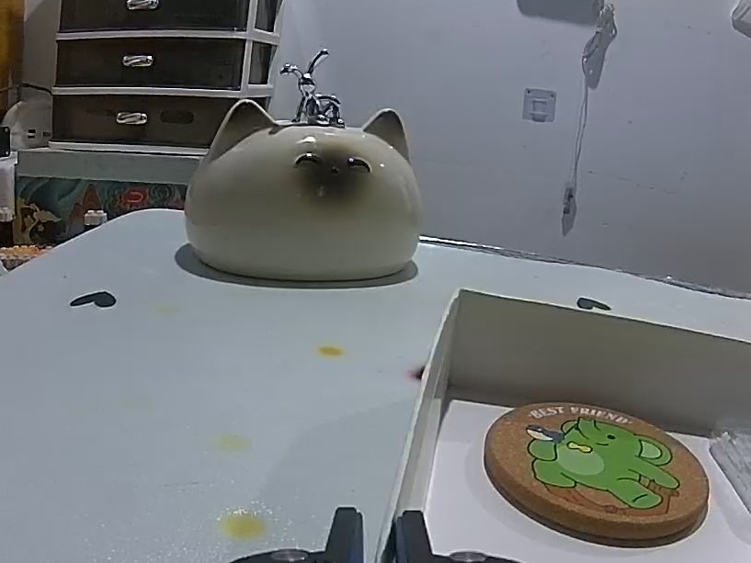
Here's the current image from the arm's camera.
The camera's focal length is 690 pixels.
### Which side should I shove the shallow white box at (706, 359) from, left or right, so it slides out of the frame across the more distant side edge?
right

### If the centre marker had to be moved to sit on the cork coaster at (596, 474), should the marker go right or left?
right

